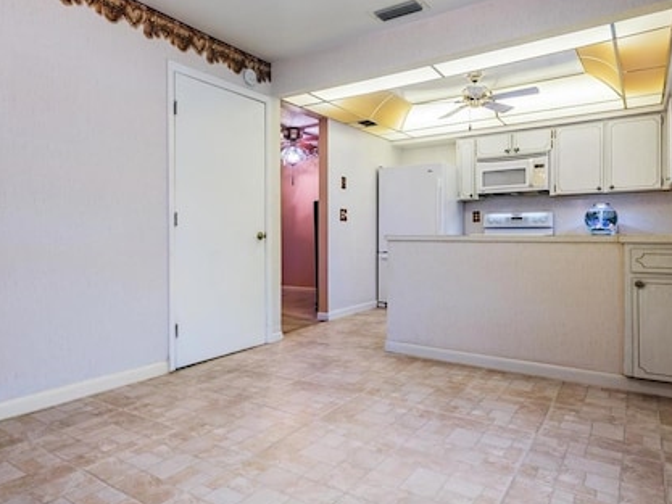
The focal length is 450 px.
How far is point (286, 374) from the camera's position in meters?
3.05

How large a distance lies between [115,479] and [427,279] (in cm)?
243

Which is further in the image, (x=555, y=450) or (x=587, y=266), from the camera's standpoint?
(x=587, y=266)

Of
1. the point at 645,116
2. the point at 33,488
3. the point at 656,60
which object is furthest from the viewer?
the point at 645,116

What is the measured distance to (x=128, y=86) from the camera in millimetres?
2817

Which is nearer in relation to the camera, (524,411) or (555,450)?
(555,450)

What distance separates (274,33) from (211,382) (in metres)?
2.55

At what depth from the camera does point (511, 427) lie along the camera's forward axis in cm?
223

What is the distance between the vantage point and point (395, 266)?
143 inches

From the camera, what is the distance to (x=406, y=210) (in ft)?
18.4

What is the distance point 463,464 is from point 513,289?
1.57 m

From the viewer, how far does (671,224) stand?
4.82 metres

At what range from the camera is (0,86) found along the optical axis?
7.27ft

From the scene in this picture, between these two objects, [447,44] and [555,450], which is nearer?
[555,450]

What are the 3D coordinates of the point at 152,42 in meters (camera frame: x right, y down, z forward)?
(-1.25, -1.42, 2.97)

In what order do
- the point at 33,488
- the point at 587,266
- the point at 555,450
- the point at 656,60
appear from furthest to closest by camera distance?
the point at 656,60, the point at 587,266, the point at 555,450, the point at 33,488

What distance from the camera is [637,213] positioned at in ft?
16.3

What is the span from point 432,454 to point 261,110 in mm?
3045

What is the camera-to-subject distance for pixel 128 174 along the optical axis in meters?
2.83

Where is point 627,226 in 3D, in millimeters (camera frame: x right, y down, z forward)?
(3134, -286, 5020)

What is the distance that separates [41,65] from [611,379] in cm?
375

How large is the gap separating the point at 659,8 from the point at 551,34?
54 cm

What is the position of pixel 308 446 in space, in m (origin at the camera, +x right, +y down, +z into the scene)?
(-0.12, 0.85, 2.00)
